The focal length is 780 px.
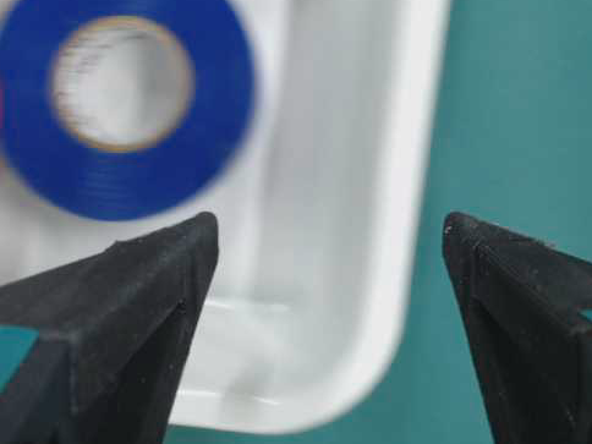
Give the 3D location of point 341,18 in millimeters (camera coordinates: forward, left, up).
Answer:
(228, -14, 60)

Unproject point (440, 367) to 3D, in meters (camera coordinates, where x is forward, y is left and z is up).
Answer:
(0.233, -0.043, -0.043)

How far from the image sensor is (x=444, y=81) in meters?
0.230

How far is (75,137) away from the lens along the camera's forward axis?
0.214 m

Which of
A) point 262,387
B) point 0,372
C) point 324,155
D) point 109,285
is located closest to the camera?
point 0,372

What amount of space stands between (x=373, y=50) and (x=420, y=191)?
0.157 feet

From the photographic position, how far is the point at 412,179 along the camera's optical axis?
0.629 ft

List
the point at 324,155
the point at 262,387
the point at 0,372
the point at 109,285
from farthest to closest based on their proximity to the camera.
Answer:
1. the point at 324,155
2. the point at 262,387
3. the point at 109,285
4. the point at 0,372

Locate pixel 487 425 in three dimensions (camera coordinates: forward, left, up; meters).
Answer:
(0.233, -0.057, -0.060)

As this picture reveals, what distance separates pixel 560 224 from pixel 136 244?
0.465 ft

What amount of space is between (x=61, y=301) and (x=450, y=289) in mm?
147

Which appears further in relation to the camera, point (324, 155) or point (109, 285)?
point (324, 155)

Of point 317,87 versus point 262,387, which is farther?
point 317,87

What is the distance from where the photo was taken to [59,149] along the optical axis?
213 mm

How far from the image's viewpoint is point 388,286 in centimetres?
19.1

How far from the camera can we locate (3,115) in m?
0.214

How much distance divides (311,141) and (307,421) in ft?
0.270

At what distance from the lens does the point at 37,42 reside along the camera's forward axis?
0.697 feet

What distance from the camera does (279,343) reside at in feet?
0.740

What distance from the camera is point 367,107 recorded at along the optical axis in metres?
0.204

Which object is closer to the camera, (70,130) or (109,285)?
(109,285)

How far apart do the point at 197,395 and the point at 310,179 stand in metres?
0.072
